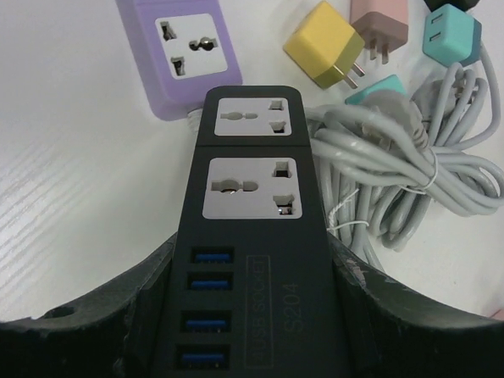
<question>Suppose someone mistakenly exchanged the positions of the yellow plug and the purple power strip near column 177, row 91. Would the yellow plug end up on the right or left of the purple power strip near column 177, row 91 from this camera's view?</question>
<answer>left</answer>
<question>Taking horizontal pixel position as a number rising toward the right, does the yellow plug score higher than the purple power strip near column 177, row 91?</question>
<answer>yes</answer>
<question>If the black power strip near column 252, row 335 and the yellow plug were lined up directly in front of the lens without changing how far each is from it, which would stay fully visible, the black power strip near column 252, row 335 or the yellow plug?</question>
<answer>the black power strip</answer>
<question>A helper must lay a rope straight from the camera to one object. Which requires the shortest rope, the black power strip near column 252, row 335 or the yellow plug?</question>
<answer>the black power strip</answer>
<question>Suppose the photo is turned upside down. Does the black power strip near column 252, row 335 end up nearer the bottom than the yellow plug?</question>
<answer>no</answer>
